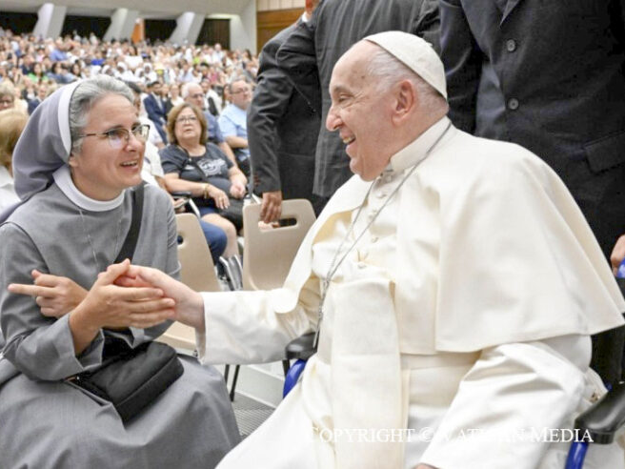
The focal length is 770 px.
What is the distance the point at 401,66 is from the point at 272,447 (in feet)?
2.55

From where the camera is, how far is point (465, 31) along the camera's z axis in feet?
6.44

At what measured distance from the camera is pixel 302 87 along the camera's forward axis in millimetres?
3283

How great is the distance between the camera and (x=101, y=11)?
32.3 m

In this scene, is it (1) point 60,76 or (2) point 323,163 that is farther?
(1) point 60,76

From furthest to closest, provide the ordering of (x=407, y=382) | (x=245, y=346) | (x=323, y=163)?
1. (x=323, y=163)
2. (x=245, y=346)
3. (x=407, y=382)

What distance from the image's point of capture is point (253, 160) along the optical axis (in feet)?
11.5

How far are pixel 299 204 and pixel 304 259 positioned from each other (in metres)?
1.72

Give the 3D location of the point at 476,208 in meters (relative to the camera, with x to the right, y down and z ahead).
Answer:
(0.29, -0.05, 1.37)

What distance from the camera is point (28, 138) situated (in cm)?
197

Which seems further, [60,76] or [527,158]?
[60,76]

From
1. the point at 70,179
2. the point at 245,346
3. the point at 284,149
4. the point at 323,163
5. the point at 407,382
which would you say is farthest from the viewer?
the point at 284,149

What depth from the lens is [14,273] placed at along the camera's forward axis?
1.82 meters

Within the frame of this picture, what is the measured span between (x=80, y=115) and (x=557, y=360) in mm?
1321

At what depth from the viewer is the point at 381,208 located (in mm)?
1562

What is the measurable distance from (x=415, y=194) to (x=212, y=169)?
4408mm

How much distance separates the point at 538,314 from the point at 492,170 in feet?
0.92

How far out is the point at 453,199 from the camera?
55.0 inches

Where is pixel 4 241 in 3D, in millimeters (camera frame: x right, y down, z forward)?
(-743, 17, 1845)

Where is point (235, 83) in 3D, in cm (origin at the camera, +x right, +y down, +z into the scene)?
(-79, -155, 789)

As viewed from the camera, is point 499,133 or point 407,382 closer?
point 407,382

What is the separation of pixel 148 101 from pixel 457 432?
43.5 ft

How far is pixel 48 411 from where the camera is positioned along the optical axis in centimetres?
178
